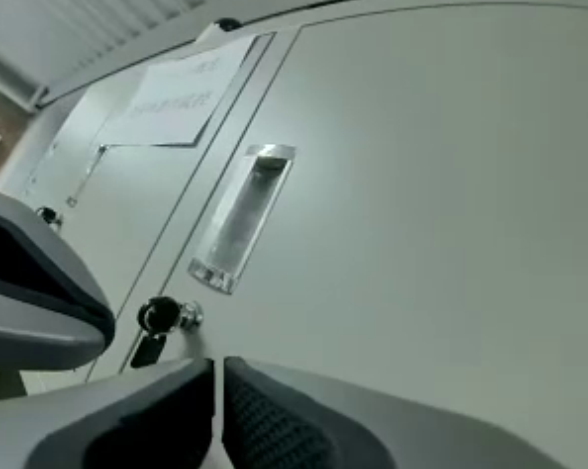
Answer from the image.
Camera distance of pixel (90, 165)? 0.355 m
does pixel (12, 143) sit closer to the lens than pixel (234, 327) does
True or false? false
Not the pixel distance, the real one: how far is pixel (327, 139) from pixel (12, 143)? 5.356 m
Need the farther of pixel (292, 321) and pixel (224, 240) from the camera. pixel (224, 240)
